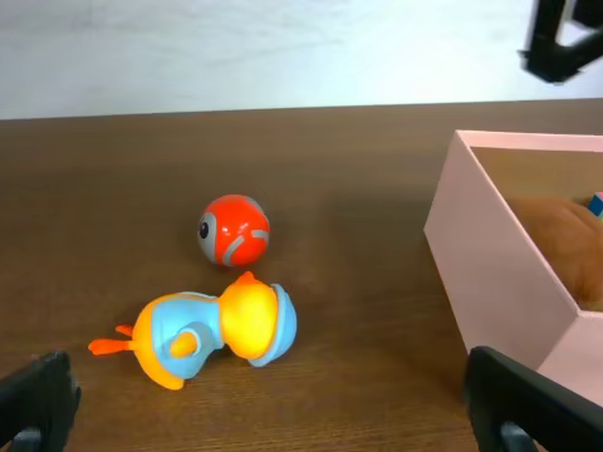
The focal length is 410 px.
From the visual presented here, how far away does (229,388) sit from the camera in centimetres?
25.5

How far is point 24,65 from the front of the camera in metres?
0.511

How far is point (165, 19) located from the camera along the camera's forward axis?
1.683 ft

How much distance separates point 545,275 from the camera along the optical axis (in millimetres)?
210

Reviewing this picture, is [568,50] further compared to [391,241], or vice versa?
[391,241]

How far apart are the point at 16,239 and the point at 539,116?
0.690m

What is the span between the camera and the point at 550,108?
0.653 metres

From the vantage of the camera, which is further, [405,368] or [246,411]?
[405,368]

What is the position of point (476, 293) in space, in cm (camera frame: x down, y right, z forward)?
(4.5, 11.7, 28.1)

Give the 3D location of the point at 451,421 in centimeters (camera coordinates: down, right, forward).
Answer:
(11.8, 9.0, 25.0)

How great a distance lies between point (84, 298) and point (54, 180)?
194 mm

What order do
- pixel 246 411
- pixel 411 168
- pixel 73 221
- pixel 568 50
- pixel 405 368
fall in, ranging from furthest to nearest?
1. pixel 411 168
2. pixel 73 221
3. pixel 405 368
4. pixel 246 411
5. pixel 568 50

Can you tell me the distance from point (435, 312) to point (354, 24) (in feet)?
1.378

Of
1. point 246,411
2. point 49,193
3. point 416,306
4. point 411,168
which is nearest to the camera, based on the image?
point 246,411

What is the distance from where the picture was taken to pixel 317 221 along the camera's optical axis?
396mm

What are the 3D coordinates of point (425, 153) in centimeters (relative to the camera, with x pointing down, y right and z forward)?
(-8.9, 15.2, 51.7)

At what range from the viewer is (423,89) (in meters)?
0.635

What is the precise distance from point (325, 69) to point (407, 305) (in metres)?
0.396

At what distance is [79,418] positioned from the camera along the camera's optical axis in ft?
0.762

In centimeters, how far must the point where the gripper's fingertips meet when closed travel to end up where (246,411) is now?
17.1

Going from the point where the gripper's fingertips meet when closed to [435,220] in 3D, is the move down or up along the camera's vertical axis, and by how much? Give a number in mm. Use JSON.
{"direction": "up", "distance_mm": 39}

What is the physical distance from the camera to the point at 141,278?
323 millimetres

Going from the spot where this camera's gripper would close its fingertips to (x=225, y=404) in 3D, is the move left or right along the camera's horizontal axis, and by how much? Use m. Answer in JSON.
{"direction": "left", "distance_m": 0.039}

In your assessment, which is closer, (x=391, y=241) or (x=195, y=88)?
(x=391, y=241)

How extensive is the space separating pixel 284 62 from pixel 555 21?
17.69 inches

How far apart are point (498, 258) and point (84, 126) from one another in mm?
522

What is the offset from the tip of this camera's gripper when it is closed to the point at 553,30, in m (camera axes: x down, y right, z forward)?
(-0.113, 0.109, 0.076)
